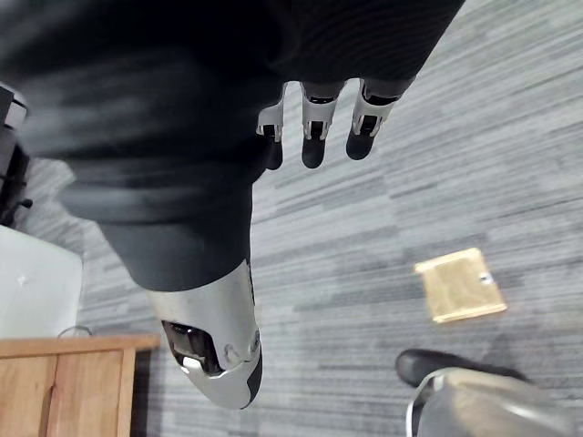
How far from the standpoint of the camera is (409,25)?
56 millimetres

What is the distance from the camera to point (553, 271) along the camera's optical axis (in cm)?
44.1

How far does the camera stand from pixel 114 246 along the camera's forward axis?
6.0 centimetres

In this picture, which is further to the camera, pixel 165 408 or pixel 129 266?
pixel 165 408

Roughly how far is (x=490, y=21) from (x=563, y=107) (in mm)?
274

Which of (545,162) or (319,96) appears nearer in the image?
(319,96)

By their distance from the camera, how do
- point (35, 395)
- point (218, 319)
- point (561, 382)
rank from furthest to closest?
point (35, 395) > point (561, 382) > point (218, 319)

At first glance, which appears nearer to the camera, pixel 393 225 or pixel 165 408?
pixel 393 225

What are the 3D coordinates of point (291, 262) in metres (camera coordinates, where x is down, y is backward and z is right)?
(0.088, -0.698, 0.017)

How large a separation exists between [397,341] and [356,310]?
9.4 centimetres

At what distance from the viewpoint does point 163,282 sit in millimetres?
62

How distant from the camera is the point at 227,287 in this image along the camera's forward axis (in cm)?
7.0

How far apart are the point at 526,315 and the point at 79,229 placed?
170.7 centimetres

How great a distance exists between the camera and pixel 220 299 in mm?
70

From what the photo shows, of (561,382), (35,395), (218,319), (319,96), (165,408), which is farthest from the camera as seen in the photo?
(165,408)

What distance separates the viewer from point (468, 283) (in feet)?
1.61

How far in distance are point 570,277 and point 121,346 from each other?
0.96 metres

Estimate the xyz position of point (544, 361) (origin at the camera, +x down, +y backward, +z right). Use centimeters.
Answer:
(20.5, -41.3, 39.6)

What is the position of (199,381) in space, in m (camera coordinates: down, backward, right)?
(0.044, -0.080, -0.024)

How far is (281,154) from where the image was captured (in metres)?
0.17

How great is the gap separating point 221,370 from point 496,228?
580 mm

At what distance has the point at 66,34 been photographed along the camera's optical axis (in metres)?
0.03

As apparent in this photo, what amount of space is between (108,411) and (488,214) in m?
0.94
